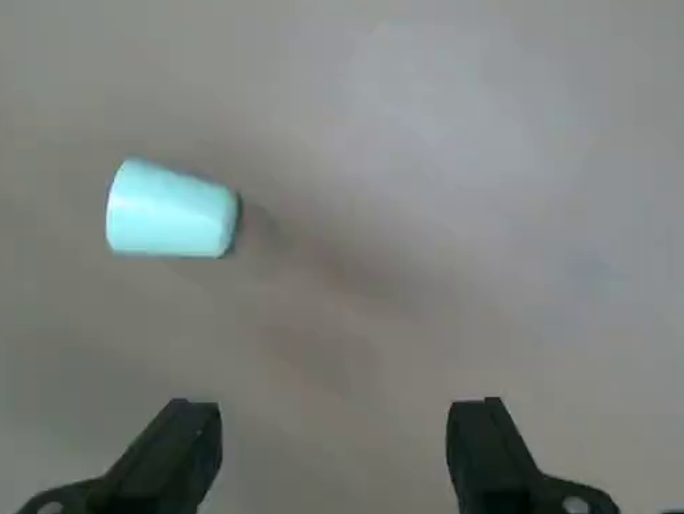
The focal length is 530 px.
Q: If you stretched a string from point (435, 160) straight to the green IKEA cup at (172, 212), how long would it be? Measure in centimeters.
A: 21.6 centimetres
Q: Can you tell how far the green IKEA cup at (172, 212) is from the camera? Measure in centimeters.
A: 41.4 centimetres
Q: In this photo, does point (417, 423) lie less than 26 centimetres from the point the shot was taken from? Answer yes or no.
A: No
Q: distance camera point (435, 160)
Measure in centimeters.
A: 44.4 centimetres
